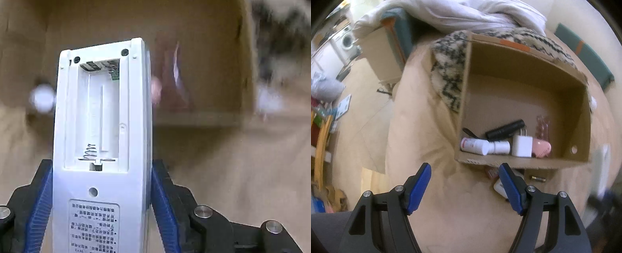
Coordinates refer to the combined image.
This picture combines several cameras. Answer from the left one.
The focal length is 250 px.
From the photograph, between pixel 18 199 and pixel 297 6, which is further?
pixel 297 6

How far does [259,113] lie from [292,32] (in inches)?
3.77

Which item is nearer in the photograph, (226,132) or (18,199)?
(18,199)

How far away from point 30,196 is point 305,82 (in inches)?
11.38

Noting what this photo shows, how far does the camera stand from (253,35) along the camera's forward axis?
0.557 ft

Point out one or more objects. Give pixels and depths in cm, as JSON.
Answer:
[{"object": "white remote", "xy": [100, 158], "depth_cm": 10.7}]

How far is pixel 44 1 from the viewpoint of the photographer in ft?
1.024

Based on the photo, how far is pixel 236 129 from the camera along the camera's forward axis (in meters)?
0.252

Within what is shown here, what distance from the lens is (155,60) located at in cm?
28.5

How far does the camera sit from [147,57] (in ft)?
0.384

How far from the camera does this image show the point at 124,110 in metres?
0.106

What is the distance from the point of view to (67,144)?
108 mm

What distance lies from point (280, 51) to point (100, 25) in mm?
236

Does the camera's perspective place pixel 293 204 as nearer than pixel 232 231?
No

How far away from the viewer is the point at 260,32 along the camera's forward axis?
245 millimetres

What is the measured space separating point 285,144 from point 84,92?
21.3 centimetres

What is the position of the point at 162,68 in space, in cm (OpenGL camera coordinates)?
(0.9, 6.7, -28.1)

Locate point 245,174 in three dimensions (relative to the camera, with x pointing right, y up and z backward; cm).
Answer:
(9.3, -4.9, -23.5)
